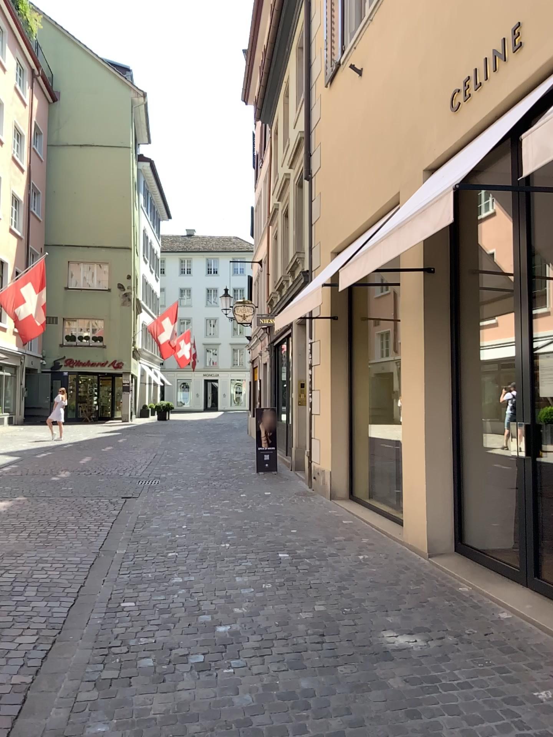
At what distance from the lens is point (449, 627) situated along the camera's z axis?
3.81 meters

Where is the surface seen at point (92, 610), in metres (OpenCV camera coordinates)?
(-1.27, 1.67, 4.20)

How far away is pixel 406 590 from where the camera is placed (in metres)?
4.49

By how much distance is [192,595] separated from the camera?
4.45 m

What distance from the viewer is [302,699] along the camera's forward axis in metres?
2.98

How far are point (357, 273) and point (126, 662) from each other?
3.01 m

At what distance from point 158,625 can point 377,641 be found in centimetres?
139

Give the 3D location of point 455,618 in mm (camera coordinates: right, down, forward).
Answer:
(1136, 1619, 3938)

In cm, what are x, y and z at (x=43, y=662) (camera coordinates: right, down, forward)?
(-132, 166, 345)

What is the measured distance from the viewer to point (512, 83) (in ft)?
13.7

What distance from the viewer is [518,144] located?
2.76m

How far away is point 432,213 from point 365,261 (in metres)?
0.89

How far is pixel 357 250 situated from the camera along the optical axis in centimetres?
469

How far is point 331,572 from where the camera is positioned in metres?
4.91

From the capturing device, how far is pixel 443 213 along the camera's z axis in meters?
3.69
